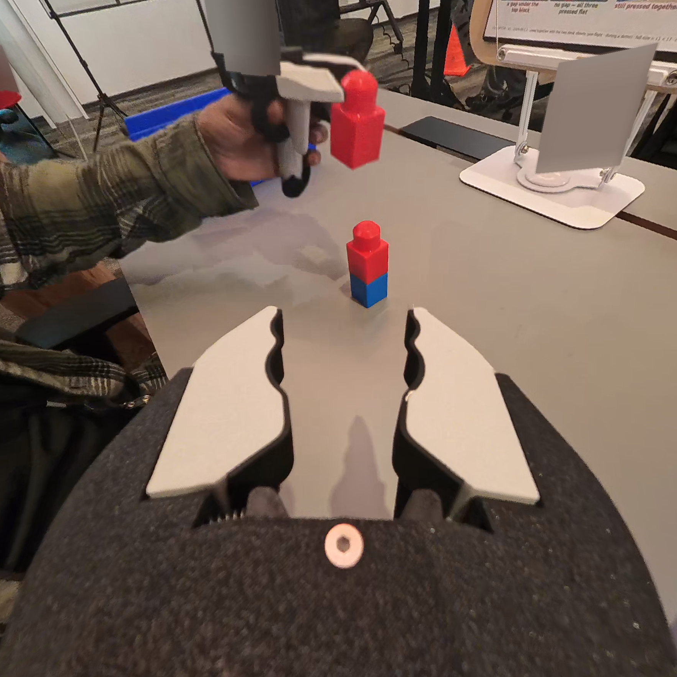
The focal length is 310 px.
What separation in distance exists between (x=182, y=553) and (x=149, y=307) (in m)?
0.422

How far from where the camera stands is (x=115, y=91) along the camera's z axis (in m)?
3.709

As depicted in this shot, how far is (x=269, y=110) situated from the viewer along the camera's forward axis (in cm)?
25.0

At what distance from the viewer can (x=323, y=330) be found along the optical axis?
13.71 inches

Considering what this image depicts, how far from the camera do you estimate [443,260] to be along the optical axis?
0.393 m

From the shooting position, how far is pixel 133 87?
12.381 ft

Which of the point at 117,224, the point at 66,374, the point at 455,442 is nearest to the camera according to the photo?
the point at 455,442

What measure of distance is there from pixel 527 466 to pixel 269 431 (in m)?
0.057

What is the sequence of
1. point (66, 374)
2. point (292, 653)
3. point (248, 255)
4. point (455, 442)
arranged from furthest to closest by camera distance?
point (248, 255), point (66, 374), point (455, 442), point (292, 653)

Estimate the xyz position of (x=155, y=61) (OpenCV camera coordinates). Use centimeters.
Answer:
(-220.1, -337.5, 373.9)

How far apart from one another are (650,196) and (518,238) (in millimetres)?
217

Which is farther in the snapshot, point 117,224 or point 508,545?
point 117,224

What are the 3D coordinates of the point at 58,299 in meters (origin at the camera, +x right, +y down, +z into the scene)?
(-0.654, -0.094, 0.743)

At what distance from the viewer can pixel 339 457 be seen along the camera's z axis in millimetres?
264

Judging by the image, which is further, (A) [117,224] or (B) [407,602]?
(A) [117,224]

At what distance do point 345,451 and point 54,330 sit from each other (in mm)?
482

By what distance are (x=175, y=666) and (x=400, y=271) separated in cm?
38.7

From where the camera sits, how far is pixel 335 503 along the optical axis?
0.244 m

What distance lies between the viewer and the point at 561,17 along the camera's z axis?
1.103ft

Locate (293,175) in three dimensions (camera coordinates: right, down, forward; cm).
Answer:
(-4.7, -17.8, 33.3)

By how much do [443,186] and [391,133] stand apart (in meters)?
0.240

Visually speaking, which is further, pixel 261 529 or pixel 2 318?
pixel 2 318

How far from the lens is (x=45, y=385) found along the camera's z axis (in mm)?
290
